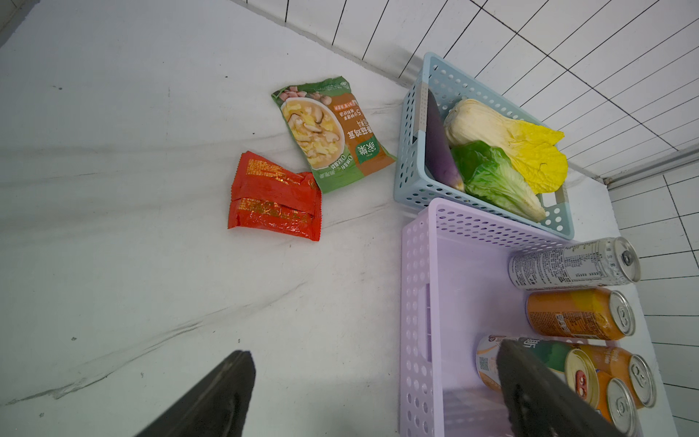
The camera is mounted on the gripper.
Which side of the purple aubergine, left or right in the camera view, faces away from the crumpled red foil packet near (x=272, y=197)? right
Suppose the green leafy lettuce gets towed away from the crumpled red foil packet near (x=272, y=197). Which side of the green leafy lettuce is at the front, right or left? right
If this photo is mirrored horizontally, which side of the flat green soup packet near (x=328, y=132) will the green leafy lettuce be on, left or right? left
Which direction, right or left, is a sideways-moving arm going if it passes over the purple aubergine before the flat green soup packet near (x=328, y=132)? left
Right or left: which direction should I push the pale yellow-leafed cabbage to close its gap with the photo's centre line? left
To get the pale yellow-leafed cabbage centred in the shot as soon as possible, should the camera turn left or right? right
